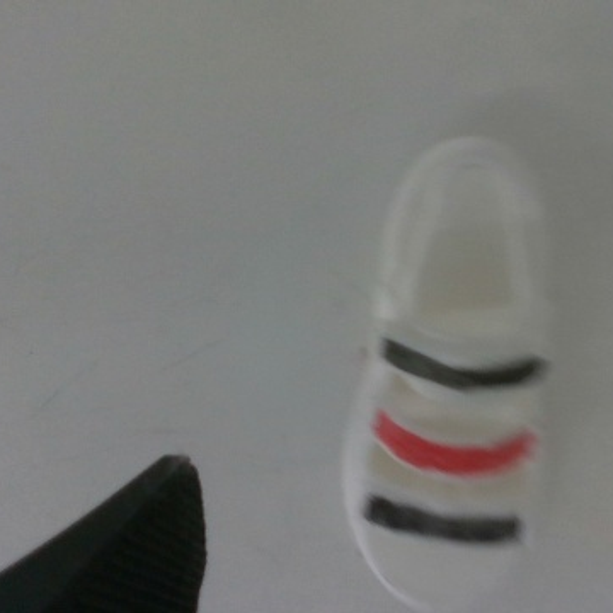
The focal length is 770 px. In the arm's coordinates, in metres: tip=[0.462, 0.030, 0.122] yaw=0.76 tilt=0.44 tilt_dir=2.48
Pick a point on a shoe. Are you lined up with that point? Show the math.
Shoe: at (448, 368)
Going straight down, the gripper lands at: (441, 449)
Error right in the image ≈ 0.001 m
Error up in the image ≈ 0.021 m
Image right, in the arm's axes = (cos(yaw), sin(yaw)) = (cos(0.76), sin(0.76)) = (0.725, 0.689)
Image up, in the arm's axes = (-sin(yaw), cos(yaw)) = (-0.689, 0.725)
Move = error right × image right + error up × image up = 0.001 × (0.725, 0.689) + 0.021 × (-0.689, 0.725) = (-0.014, 0.016) m
Target = tip + move = (0.462, 0.030) + (-0.014, 0.016) = (0.448, 0.046) m
Distance to move = √((-0.014)² + 0.016²) = 0.021 m
Lined up (within 0.02 m)? 0.021 ≥ 0.02, so no
